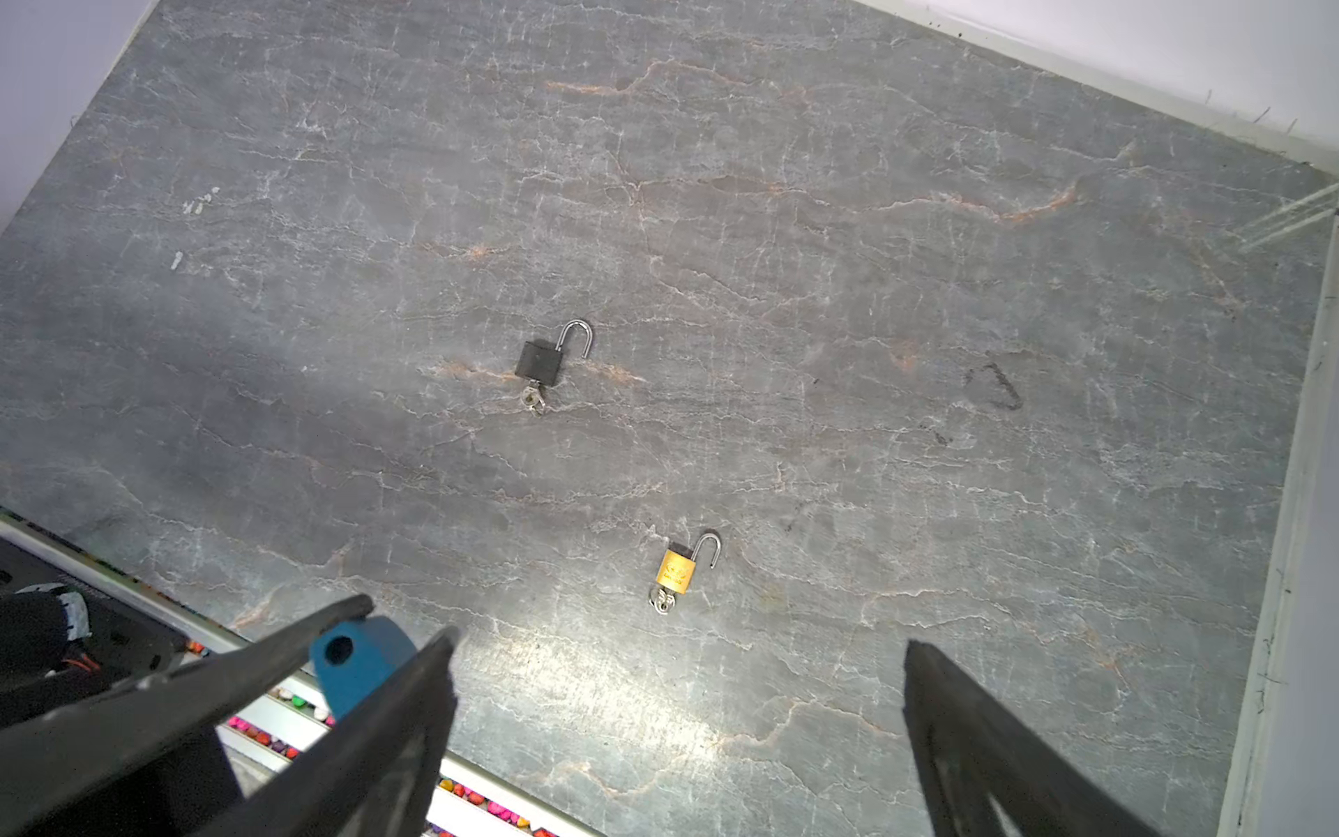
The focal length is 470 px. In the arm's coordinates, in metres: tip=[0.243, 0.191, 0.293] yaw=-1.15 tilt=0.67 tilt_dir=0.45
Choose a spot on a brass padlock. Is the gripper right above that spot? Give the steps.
Brass padlock: pixel (681, 559)
Going straight down, the gripper lands at: (679, 551)
Gap right in the picture ≈ 0.001 m
Gap up in the picture ≈ -0.006 m
Picture right, in the arm's axes = (cos(yaw), sin(yaw)) = (cos(-1.15), sin(-1.15)) = (0.408, -0.913)
Picture up, in the arm's axes = (-sin(yaw), cos(yaw)) = (0.913, 0.408)
Move = gap right × picture right + gap up × picture up = 0.001 × (0.408, -0.913) + (-0.006) × (0.913, 0.408) = (-0.005, -0.003) m
New position = tip + move = (0.243, 0.191) + (-0.005, -0.003) = (0.238, 0.188) m
Length of the move = √((-0.005)² + (-0.003)²) = 0.006 m
Lined up (within 0.02 m)? 0.006 < 0.02, so yes
